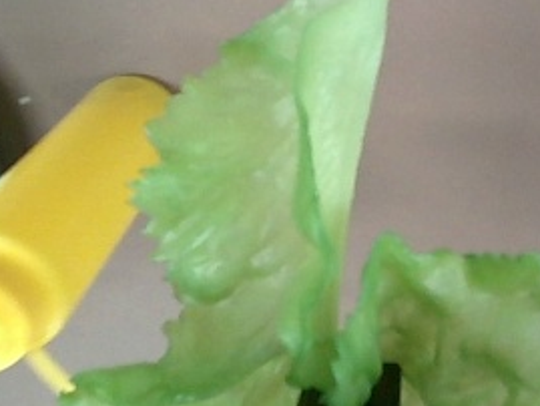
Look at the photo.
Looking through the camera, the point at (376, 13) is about 14.8 cm away.
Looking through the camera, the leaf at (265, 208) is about 15.2 cm away.
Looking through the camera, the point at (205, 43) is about 35.1 cm away.
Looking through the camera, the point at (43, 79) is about 37.7 cm away.
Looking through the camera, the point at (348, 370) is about 13.9 cm away.
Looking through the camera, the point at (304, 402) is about 14.5 cm away.
